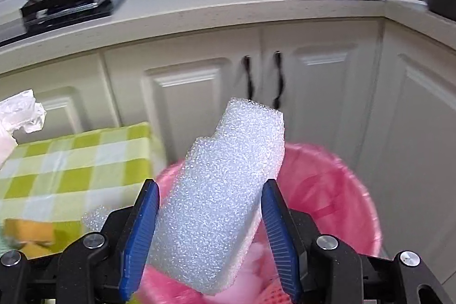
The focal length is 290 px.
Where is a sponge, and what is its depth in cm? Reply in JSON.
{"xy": [208, 218], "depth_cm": 10.2}
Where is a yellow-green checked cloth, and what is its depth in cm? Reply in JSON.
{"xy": [54, 180], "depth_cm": 41.2}
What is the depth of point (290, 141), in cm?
66.3
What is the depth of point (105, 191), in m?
0.39
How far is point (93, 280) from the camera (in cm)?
6.1
